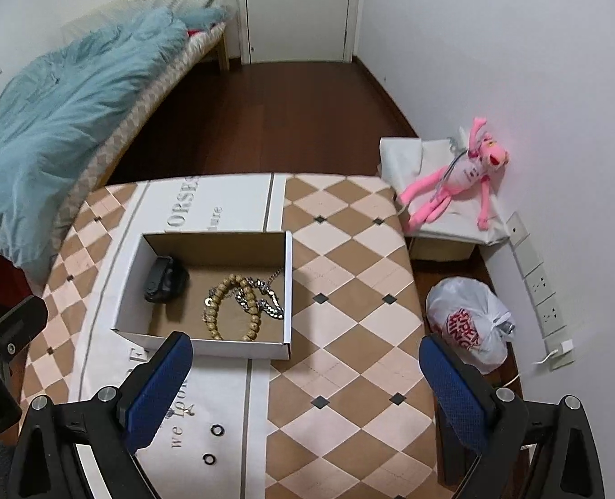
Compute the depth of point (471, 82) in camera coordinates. The distance from the camera to point (471, 82) is 0.688 m.
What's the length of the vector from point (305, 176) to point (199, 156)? The 3D distance between point (305, 176) and point (199, 156) comes to 0.942 m.
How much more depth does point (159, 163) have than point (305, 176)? Relative to point (305, 176), point (159, 163) is further back by 0.713 m.
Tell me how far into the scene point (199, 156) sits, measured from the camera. From the lens, point (199, 156) is about 1.175 m away.
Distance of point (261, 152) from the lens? The camera's distance to point (261, 152) comes out to 1.192 m.
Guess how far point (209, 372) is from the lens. Point (209, 372) appears at a camera distance of 0.266 m.
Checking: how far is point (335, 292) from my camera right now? Along the camera's viewing axis, point (335, 292) is 0.327 m out.
